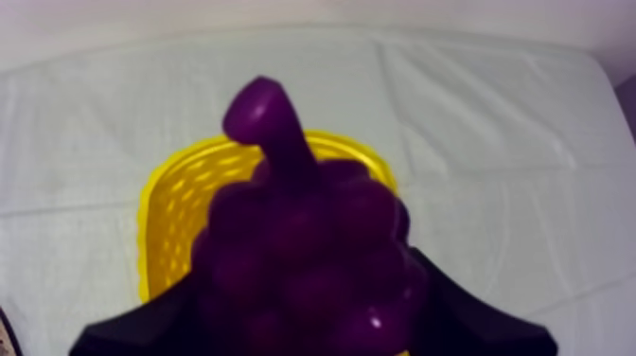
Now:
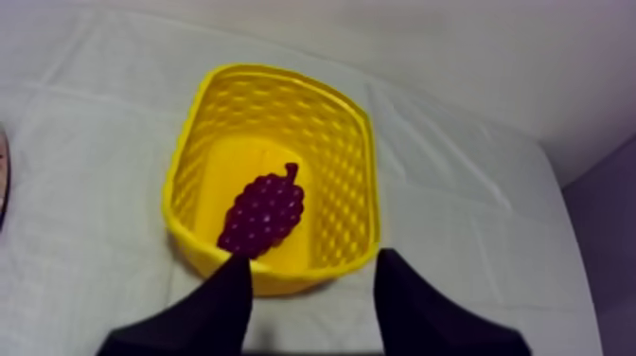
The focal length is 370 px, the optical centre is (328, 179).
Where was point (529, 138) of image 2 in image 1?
[579, 50]
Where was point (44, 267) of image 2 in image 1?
out of view
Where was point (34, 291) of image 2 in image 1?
out of view
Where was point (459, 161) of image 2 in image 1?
[508, 120]
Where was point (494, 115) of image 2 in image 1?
[536, 34]
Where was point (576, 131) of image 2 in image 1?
[631, 31]
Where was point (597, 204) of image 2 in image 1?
out of view
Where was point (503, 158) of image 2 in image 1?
[556, 93]
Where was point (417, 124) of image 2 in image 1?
[449, 84]
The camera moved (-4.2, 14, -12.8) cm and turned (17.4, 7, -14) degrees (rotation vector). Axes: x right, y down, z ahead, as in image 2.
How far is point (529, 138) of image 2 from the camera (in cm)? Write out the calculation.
Match in image 1: (579, 50)
Lens distortion: too large to triangulate
Depth by eye ≈ 73.9 cm
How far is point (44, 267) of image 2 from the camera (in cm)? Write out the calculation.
Match in image 1: out of view, so can't triangulate
Depth by eye ≈ 26.8 cm
